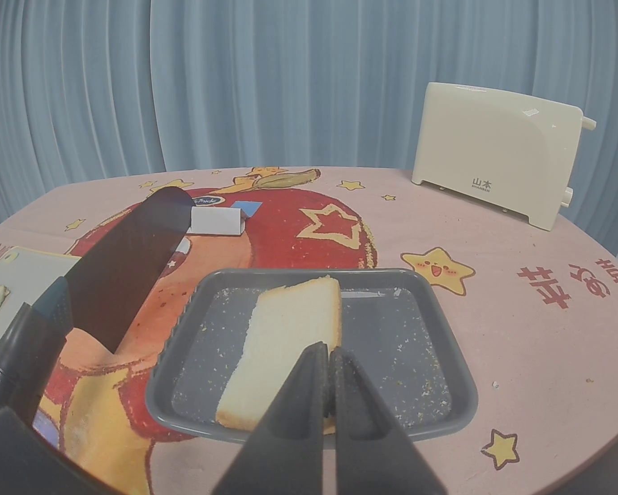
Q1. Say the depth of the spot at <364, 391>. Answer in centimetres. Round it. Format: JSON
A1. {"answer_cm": 6}

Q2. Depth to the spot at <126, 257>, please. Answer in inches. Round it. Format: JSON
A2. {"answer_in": 5}

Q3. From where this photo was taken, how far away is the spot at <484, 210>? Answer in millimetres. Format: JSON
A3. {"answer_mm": 261}

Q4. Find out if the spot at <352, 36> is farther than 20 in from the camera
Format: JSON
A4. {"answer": true}

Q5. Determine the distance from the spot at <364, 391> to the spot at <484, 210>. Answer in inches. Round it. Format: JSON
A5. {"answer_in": 12}

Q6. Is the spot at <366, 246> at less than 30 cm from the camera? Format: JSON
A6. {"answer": true}

